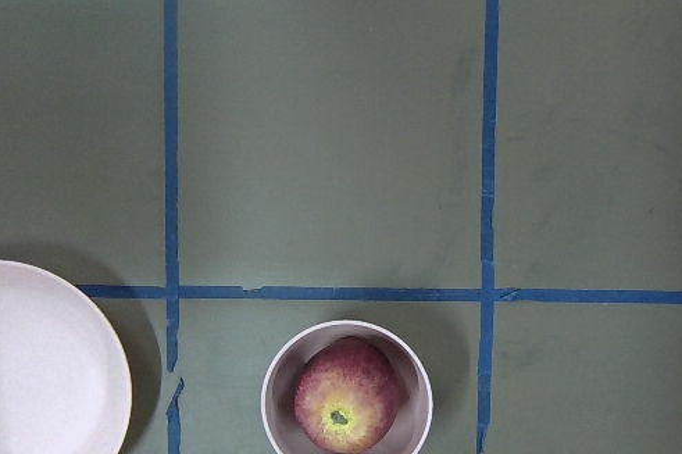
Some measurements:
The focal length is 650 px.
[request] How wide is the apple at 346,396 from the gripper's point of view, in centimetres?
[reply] I'd say 7.5 cm.
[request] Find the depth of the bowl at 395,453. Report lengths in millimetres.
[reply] The bowl at 395,453 sits about 475 mm away.
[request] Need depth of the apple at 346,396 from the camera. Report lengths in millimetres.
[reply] Roughly 433 mm.
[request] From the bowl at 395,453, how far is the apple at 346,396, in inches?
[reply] Estimated: 2.8 in.
